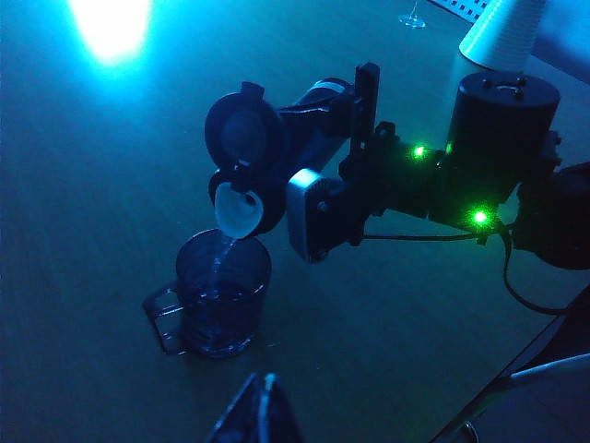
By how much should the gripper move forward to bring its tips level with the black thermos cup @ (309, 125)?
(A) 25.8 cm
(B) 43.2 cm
A

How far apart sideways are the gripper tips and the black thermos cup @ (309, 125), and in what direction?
Right 1.2 cm

